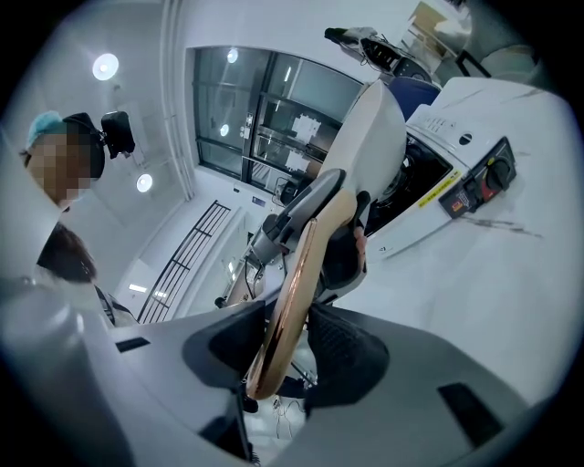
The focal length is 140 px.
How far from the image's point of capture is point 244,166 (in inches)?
143.07

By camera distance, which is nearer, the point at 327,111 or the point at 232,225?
the point at 327,111

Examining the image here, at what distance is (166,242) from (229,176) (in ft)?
9.912

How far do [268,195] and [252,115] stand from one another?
2224mm

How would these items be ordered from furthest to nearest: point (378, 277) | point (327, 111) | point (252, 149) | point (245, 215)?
point (245, 215) > point (252, 149) > point (327, 111) > point (378, 277)

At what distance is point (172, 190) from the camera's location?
4229 mm

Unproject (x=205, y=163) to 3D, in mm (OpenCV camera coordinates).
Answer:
(-2807, -2425, 3962)

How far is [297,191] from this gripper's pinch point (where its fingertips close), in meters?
1.542

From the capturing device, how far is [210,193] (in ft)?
14.955

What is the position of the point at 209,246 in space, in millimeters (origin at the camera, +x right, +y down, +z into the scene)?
(-2400, 358, 3845)

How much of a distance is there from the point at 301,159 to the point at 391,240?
11.168ft

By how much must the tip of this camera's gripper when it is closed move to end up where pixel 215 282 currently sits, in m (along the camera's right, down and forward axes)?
(-2.629, 1.670, 4.416)

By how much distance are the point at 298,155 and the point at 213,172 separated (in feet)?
9.194

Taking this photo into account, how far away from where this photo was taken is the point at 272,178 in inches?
148.58

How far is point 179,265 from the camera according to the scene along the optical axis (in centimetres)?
358.0

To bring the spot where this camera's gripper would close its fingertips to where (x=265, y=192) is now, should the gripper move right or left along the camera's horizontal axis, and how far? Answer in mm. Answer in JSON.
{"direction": "left", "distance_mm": 688}

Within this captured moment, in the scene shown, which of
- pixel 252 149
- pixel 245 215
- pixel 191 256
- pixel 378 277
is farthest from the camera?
pixel 245 215

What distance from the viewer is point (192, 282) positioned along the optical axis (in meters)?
3.390

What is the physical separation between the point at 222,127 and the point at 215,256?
3694mm

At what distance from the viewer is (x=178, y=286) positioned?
3.331 metres

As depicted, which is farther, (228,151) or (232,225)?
(232,225)

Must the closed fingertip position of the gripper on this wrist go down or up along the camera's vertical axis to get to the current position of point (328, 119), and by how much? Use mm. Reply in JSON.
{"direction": "up", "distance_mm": 2328}

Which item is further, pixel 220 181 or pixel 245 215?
pixel 245 215

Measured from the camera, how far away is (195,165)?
3781mm

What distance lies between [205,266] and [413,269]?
4512mm

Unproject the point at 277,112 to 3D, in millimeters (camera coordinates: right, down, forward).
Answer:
(-221, -2569, 2320)

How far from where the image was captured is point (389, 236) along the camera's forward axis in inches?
8.62
